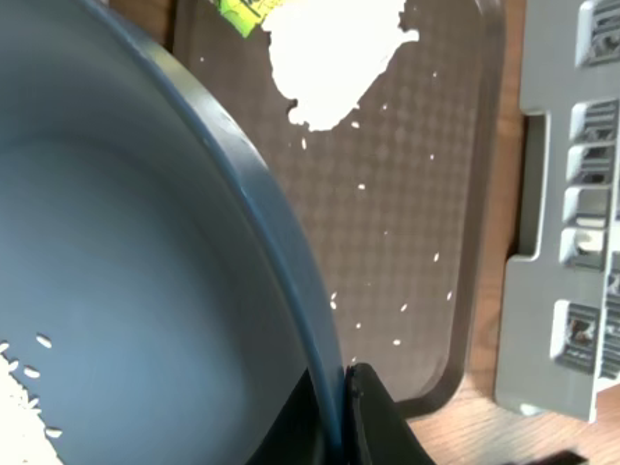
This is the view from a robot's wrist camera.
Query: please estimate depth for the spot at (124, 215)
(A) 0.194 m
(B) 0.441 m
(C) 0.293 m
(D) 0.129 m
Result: D
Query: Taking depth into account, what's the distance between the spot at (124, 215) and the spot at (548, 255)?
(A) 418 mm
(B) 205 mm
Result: A
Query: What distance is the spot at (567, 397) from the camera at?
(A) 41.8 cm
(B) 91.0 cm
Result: A
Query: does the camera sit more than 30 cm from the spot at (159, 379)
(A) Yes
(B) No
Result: B
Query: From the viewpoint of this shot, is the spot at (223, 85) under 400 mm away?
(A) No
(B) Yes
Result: B
